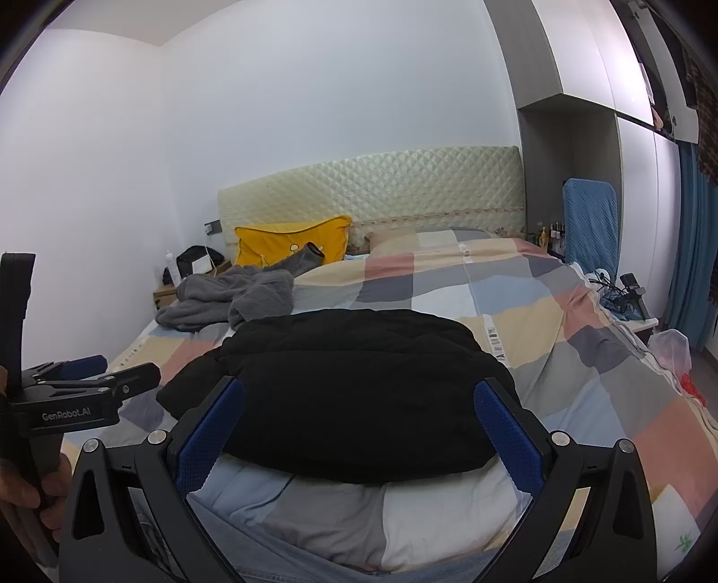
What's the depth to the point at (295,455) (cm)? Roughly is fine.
31

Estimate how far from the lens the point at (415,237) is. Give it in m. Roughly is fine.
1.19

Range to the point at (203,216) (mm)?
1610

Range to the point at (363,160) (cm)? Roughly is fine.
129

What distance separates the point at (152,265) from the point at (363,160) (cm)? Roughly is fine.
145

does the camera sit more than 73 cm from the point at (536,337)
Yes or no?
No

